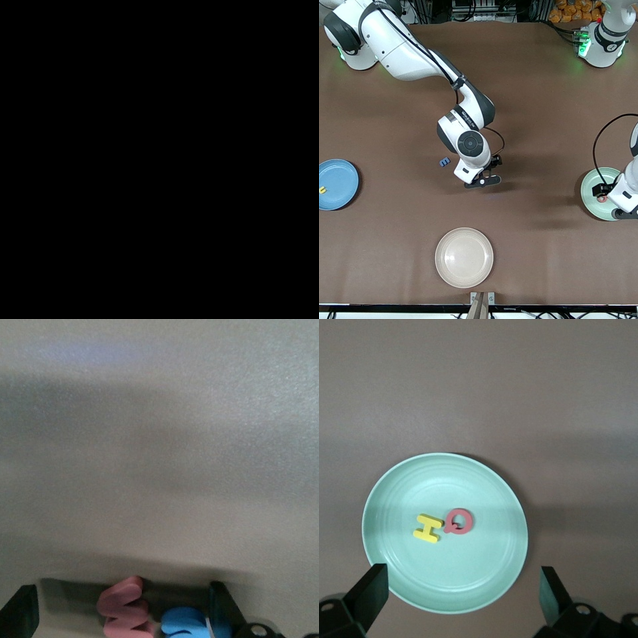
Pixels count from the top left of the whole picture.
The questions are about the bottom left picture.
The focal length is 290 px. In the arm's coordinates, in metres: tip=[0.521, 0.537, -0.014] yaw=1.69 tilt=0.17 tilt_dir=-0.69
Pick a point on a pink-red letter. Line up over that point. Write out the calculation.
Pink-red letter: at (126, 619)
Going straight down, the gripper lands at: (124, 587)
Gap right in the picture: about 0.004 m
Gap up in the picture: about -0.005 m
Picture right, in the arm's axes = (cos(yaw), sin(yaw)) = (cos(1.69), sin(1.69)) = (-0.119, 0.993)
Picture up, in the arm's axes = (-sin(yaw), cos(yaw)) = (-0.993, -0.119)
Move = gap right * picture right + gap up * picture up = 0.004 * (-0.119, 0.993) + (-0.005) * (-0.993, -0.119) = (0.004, 0.005) m
Target = tip + move = (0.521, 0.537) + (0.004, 0.005) = (0.525, 0.542) m
Length of the move = sqrt(0.004^2 + 0.005^2) = 0.006 m
Lined up already (within 0.02 m)? 0.006 < 0.02, so yes
